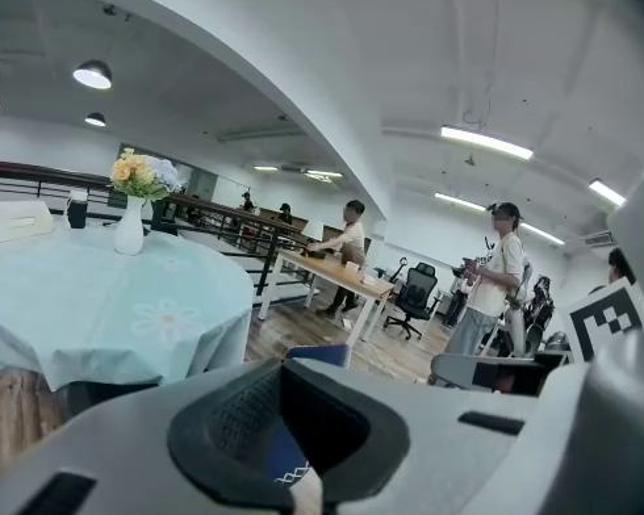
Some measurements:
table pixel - (x=99, y=300)
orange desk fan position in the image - No orange desk fan in this image.
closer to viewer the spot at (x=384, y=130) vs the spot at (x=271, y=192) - The spot at (x=384, y=130).
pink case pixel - Not visible.
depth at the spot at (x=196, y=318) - 35 centimeters.
